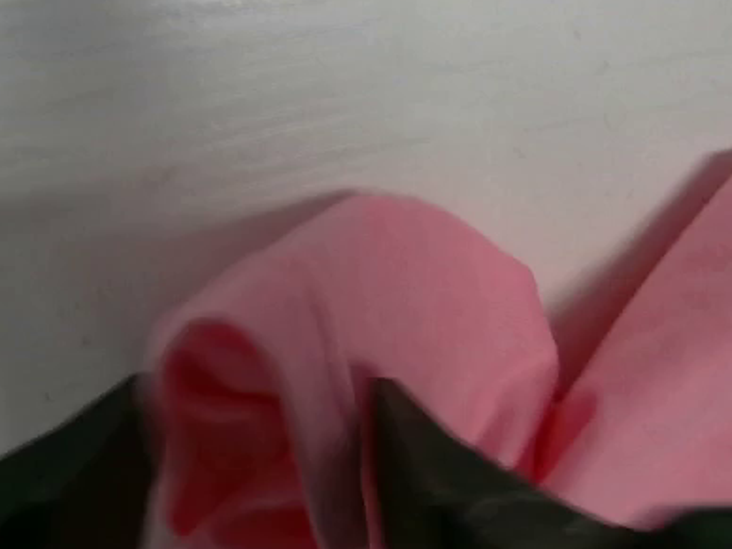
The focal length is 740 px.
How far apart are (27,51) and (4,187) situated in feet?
0.077

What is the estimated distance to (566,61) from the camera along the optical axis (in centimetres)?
15.7

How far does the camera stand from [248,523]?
133 mm

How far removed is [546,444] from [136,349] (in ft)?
0.286

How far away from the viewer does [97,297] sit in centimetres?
13.7

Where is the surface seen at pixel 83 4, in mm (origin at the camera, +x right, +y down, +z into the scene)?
(-47, -45, 120)

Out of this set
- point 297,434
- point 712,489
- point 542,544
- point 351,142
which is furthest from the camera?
point 712,489

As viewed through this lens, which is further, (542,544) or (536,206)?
(536,206)

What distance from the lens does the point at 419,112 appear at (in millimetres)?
149

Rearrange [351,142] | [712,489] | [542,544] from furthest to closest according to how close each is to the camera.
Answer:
[712,489] → [351,142] → [542,544]

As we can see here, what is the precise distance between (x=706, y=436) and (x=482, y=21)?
98 mm

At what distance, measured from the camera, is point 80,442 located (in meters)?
0.101

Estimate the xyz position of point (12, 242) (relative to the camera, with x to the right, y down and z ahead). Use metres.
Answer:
(-0.064, -0.006, 0.128)

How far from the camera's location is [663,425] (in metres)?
0.159

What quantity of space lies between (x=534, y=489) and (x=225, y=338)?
56 millimetres

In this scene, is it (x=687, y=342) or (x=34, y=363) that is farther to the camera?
(x=687, y=342)

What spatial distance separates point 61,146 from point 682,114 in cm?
13.1

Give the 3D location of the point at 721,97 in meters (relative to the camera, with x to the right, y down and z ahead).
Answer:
(0.078, -0.039, 0.173)

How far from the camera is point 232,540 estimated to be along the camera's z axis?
13.3 centimetres

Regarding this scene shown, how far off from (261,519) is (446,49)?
9.5cm

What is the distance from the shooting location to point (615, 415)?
0.512 feet

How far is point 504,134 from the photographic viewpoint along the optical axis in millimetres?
157

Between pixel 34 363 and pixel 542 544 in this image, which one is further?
pixel 34 363
